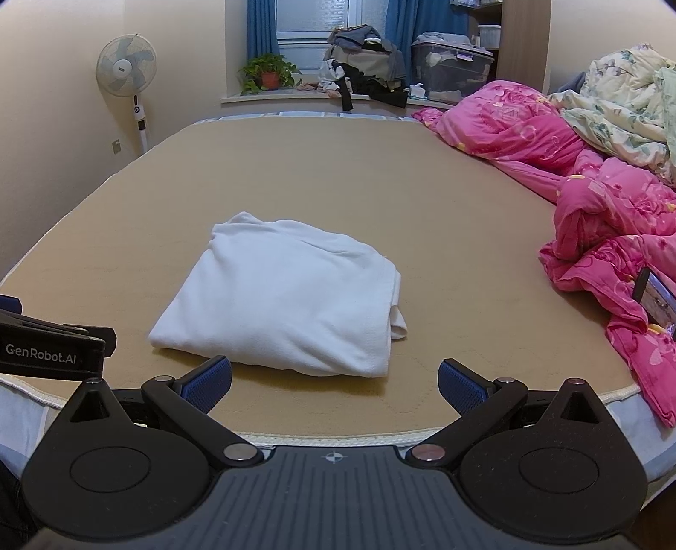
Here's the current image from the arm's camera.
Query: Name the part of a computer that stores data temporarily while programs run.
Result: RAM (random-access memory)
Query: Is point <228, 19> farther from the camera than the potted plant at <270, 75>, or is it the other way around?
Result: potted plant at <270, 75>
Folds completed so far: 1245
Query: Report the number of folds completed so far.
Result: 1245 folds have been completed so far.
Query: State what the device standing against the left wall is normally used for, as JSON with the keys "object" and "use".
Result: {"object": "fan", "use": "moving air to cool people or a room"}
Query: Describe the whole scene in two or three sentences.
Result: A gripper with two dark jaws faces a large tan surface like a bed, with a folded white cloth item lying on it. Bright pink floral bedding is heaped along the right side, and a fan stands on the left. At the back, a window with blue curtains has a potted plant, a pile of clothes and a storage bin near it.
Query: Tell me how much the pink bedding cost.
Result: Can't tell from the photo.
